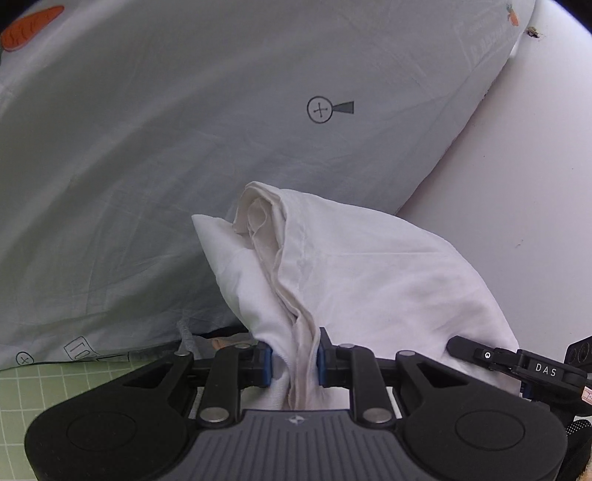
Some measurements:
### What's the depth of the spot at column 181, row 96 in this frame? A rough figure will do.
7 in

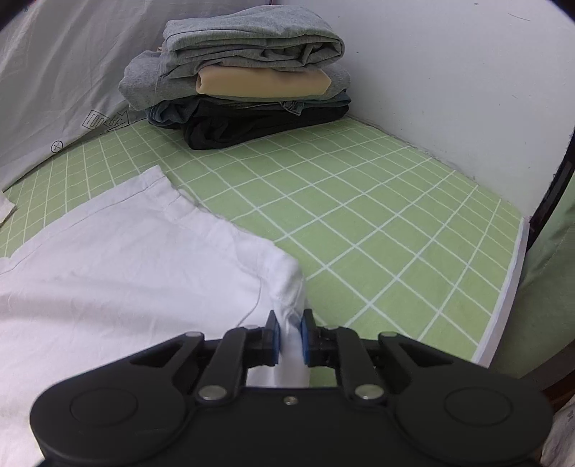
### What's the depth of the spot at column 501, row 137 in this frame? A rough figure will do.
11 in

